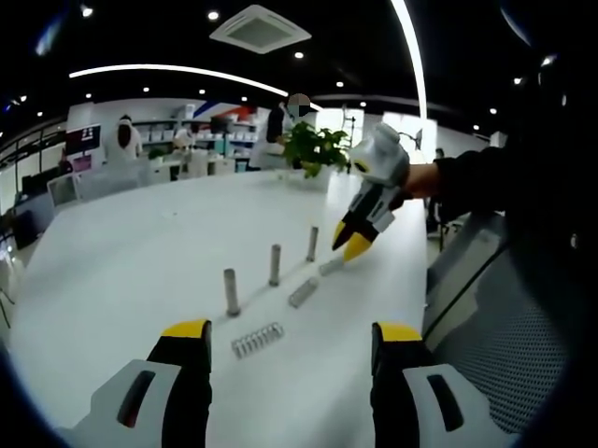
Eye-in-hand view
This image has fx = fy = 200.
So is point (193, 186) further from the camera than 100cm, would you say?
no

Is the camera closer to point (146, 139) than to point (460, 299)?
no

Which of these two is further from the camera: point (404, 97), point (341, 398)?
point (404, 97)

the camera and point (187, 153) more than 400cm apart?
no

